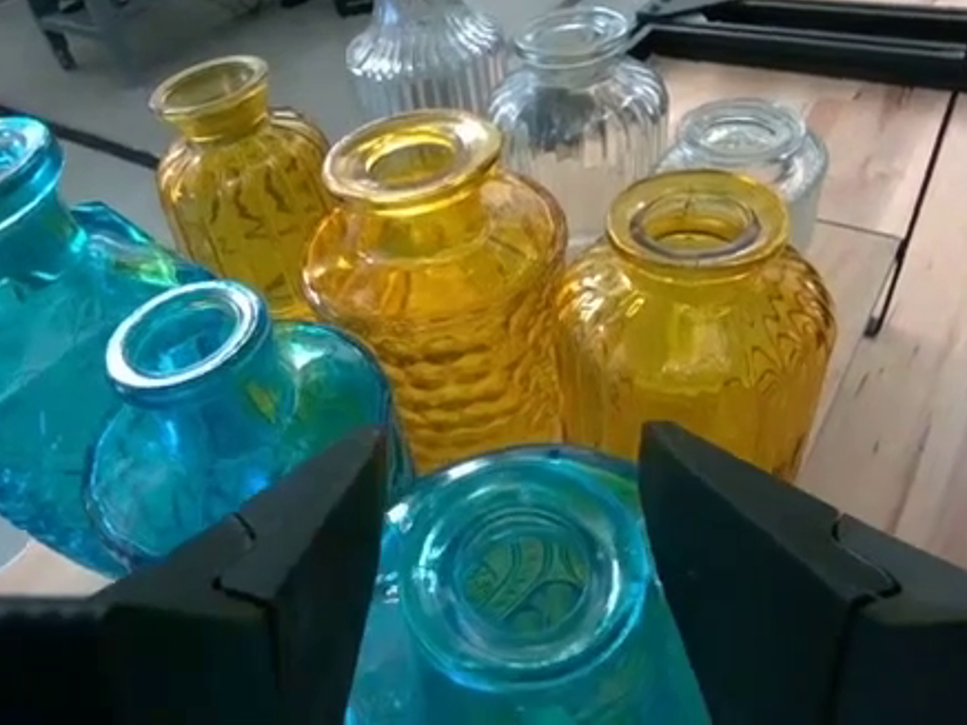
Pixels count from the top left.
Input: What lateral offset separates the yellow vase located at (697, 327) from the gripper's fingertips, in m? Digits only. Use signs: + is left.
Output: -0.039
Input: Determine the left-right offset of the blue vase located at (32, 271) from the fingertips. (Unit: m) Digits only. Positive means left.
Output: 0.101
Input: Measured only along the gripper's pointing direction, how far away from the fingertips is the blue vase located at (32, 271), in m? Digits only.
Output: 0.051
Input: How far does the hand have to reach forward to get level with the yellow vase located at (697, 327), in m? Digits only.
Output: 0.042
